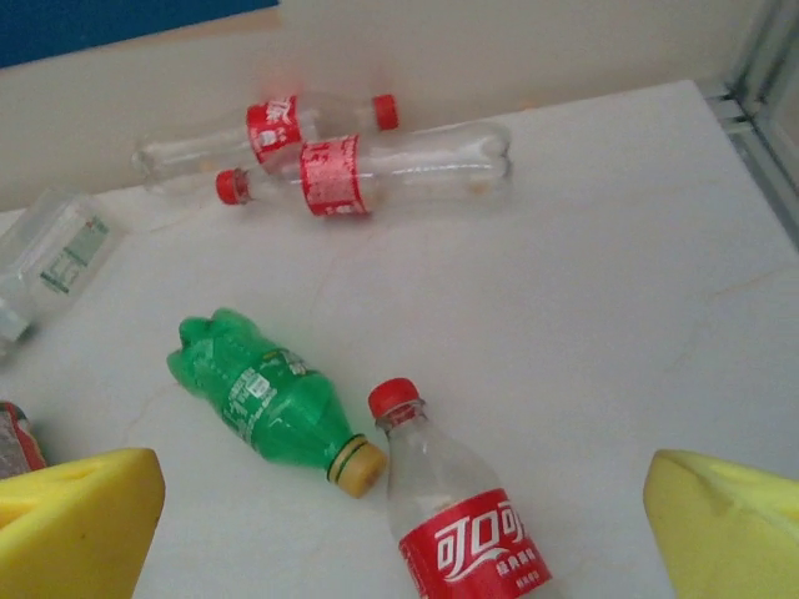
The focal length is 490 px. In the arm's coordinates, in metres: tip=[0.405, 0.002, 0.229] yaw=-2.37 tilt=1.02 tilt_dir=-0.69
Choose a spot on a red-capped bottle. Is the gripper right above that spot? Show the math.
Red-capped bottle: pixel (467, 548)
Going straight down, the gripper lands at: (462, 545)
Gap right in the image ≈ 0.003 m
Gap up in the image ≈ -0.001 m
Image right, in the arm's axes = (cos(yaw), sin(yaw)) = (cos(-2.37), sin(-2.37)) = (-0.717, -0.697)
Image up, in the arm's axes = (-sin(yaw), cos(yaw)) = (0.697, -0.717)
Move = gap right × image right + gap up × image up = 0.003 × (-0.717, -0.697) + (-0.001) × (0.697, -0.717) = (-0.003, -0.001) m
Target = tip + move = (0.405, 0.002) + (-0.003, -0.001) = (0.402, 0.001) m
Distance to move = √((-0.003)² + (-0.001)²) = 0.003 m
Lined up (within 0.02 m)? 0.003 < 0.02, so yes
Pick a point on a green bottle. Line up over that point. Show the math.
Green bottle: pixel (276, 402)
Going straight down, the gripper lands at: (462, 545)
Gap right in the image ≈ -0.099 m
Gap up in the image ≈ 0.074 m
Image right, in the arm's axes = (cos(yaw), sin(yaw)) = (cos(-2.37), sin(-2.37)) = (-0.717, -0.697)
Image up, in the arm's axes = (-sin(yaw), cos(yaw)) = (0.697, -0.717)
Move = gap right × image right + gap up × image up = -0.099 × (-0.717, -0.697) + 0.074 × (0.697, -0.717) = (0.123, 0.016) m
Target = tip + move = (0.405, 0.002) + (0.123, 0.016) = (0.528, 0.018) m
Distance to move = √(0.123² + 0.016²) = 0.124 m
Already lined up (within 0.02 m)? 0.124 ≥ 0.02, so no
